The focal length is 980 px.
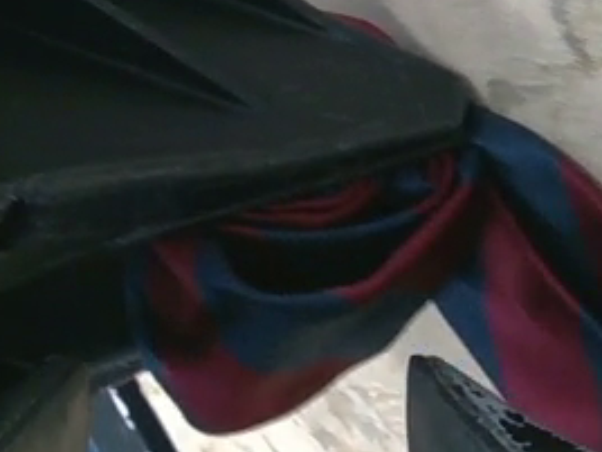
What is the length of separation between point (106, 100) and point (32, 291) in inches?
1.56

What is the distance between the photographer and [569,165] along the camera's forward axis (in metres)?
0.15

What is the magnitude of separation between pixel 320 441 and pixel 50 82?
0.15m

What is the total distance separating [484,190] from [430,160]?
0.01m

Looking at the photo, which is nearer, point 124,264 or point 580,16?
point 580,16

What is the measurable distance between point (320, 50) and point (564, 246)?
50 millimetres

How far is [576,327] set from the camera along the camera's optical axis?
158 mm

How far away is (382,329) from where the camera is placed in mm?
169

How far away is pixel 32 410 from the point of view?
112 mm

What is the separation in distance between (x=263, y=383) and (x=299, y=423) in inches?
4.38

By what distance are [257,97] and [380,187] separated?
27 mm

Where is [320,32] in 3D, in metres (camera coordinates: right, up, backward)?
(0.003, 0.032, -0.161)

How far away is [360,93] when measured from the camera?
0.516 feet

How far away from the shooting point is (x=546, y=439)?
0.11 meters

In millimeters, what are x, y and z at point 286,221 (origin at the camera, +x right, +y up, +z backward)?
(-3, 1, -159)

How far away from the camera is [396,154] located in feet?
0.51

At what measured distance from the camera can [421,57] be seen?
0.17m

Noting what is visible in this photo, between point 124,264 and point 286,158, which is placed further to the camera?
point 124,264

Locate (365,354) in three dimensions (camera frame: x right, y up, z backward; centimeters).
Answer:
(1.1, -2.1, -17.1)

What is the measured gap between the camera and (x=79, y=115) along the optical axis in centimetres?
14.0
